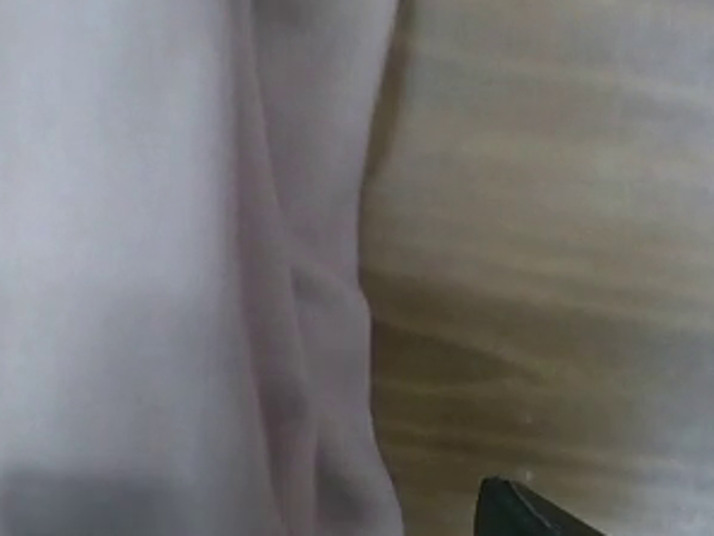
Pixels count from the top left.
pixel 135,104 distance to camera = 0.157 m
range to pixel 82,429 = 0.158 m
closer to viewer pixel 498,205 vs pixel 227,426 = Pixel 227,426
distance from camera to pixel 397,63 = 0.175 m
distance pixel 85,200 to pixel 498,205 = 0.073 m
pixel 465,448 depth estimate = 0.184 m
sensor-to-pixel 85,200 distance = 0.159 m
